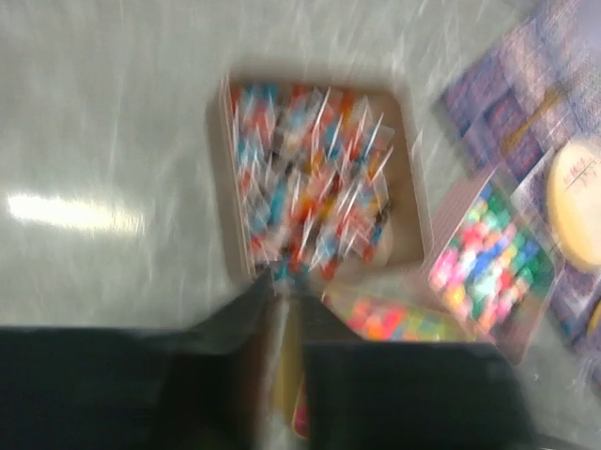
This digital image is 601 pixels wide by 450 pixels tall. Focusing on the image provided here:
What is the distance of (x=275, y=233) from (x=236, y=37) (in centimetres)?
19.0

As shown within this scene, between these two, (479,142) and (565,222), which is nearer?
(479,142)

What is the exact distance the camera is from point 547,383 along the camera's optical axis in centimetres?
51.0

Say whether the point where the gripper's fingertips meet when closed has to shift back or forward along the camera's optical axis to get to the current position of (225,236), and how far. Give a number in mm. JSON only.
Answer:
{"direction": "forward", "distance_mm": 167}

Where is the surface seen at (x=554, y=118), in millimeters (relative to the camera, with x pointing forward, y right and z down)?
(581, 408, -174)

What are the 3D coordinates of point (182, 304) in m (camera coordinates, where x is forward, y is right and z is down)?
(0.303, -0.096, 0.063)

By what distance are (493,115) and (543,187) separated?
5.54 inches

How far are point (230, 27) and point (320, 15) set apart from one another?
0.108m

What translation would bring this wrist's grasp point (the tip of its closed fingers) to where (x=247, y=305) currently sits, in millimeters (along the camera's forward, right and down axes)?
(-52, -8, 3)

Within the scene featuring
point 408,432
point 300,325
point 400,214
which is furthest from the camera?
point 400,214

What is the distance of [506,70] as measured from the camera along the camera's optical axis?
1.748 ft

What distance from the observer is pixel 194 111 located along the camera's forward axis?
322 mm

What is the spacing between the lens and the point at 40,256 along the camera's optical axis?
26.2 centimetres

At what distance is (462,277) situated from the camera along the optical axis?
43.0 centimetres

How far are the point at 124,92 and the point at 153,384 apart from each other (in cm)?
32.1

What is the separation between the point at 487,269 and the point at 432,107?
0.213m

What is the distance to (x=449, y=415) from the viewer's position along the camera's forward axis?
0.030 m

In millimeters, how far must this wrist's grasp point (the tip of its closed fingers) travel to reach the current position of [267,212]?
189

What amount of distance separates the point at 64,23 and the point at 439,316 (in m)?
0.440

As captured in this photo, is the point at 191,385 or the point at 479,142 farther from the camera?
the point at 479,142

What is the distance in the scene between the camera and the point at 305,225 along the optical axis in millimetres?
349

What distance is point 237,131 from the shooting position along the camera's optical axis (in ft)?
1.083

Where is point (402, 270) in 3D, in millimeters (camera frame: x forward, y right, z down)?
(398, 112, 47)

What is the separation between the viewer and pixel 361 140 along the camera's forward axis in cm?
38.6

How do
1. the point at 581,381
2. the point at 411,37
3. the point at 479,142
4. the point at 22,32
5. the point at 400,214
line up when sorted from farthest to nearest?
the point at 581,381, the point at 479,142, the point at 411,37, the point at 400,214, the point at 22,32

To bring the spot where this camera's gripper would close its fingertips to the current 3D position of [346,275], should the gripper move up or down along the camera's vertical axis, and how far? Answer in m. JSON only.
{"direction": "down", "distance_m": 0.030}

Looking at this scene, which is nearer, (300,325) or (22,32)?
(300,325)
